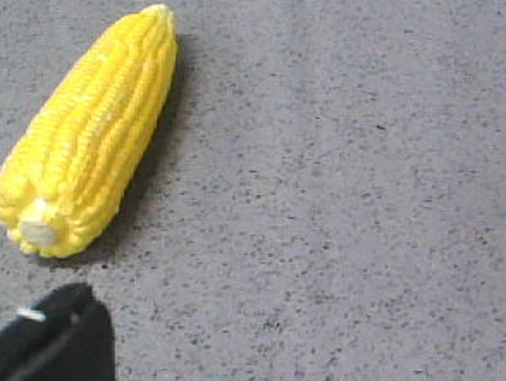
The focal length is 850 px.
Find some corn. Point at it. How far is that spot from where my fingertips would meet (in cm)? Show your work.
Where the fingertips would meet: at (393, 338), depth ≈ 11.7 cm
Corn: at (64, 176), depth ≈ 35.3 cm
Forward = object depth - fingertip depth = 35.3 - 11.7 = 23.6 cm
Right of the fingertips ≈ -13.0 cm
Down from the fingertips ≈ -0.3 cm
Total distance = √(forward² + right² + down²) = √(23.6² + (-13.0)² + (-0.3)²) = 26.9 cm
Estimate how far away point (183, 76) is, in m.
0.49
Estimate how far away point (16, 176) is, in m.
0.35
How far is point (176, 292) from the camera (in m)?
0.36
